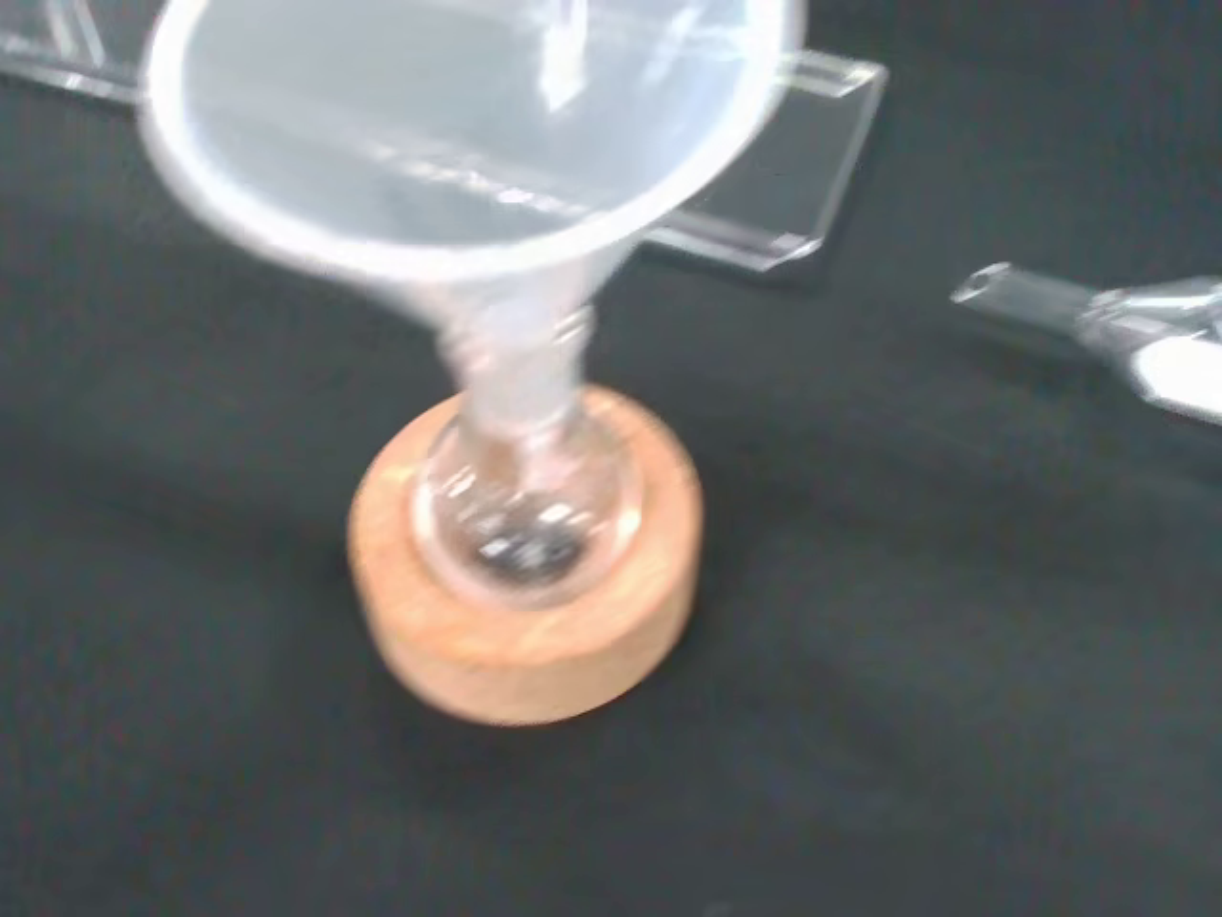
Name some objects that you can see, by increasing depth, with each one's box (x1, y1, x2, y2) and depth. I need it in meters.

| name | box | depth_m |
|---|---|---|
| round wooden stand | [349, 388, 703, 726] | 0.244 |
| clear glass flask | [953, 264, 1222, 426] | 0.322 |
| clear acrylic stand | [0, 0, 888, 273] | 0.369 |

